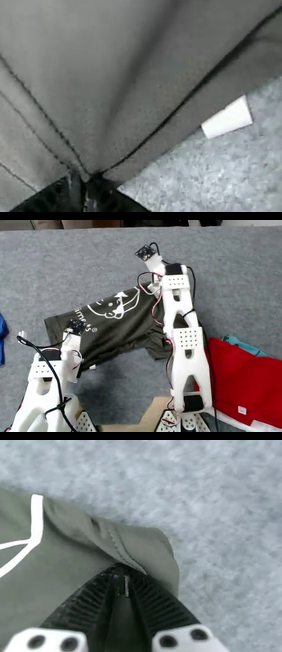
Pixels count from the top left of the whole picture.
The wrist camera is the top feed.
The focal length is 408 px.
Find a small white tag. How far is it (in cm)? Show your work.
Location: (226, 118)
Edge pixels: (201, 127), (249, 109)
Span in the image = √((249 - 201)² + (127 - 109)²) = 51 px
True span ≈ 1.5 cm
Depth = focal length · true span / span in the image = 408 · 1.5 / 51 = 12.0 cm
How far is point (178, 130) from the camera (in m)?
0.135
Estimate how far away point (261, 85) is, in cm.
11.8
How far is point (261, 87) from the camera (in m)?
0.117
